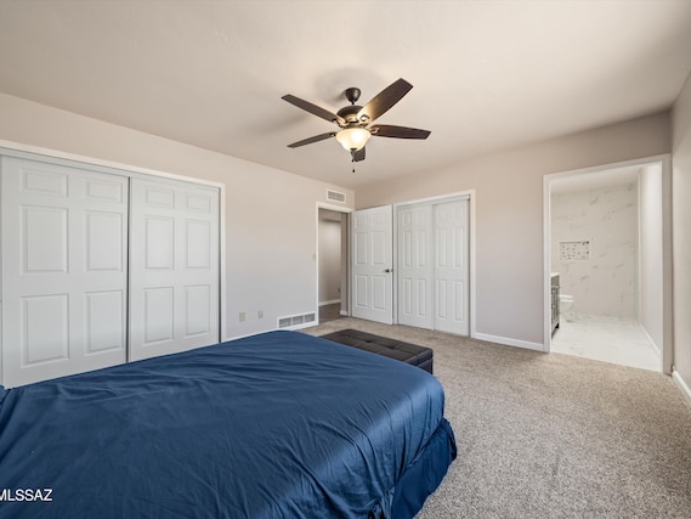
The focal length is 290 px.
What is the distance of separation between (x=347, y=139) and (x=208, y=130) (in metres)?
1.71

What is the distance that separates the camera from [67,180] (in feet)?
8.62

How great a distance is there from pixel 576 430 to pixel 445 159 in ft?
10.9

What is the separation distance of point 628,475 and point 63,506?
241cm

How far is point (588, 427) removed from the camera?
78.6 inches

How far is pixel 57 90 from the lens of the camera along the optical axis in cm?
227

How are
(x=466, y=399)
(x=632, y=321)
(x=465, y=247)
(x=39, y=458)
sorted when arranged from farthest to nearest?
1. (x=632, y=321)
2. (x=465, y=247)
3. (x=466, y=399)
4. (x=39, y=458)

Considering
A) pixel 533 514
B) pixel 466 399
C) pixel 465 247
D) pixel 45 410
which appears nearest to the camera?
pixel 45 410

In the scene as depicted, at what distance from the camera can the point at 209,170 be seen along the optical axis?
3603 mm

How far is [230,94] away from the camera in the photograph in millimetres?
2380

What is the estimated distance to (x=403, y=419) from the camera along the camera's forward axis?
1.25 metres

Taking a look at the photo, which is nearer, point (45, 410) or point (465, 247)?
point (45, 410)

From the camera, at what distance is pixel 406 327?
472 cm

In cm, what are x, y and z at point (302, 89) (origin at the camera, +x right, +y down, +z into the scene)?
(-35, -138, 231)

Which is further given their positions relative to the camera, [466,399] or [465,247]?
[465,247]

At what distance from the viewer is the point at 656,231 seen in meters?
3.78

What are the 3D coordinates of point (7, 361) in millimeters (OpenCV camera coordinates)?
(-2920, 879, 2357)

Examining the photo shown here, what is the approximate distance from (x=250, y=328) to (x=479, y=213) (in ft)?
11.8

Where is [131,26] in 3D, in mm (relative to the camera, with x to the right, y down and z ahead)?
(-1303, -1416, 1687)

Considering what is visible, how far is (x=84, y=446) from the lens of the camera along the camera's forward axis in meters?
0.87

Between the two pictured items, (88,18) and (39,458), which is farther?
(88,18)

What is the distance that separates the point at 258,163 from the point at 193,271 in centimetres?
175

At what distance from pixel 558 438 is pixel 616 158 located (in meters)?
2.91
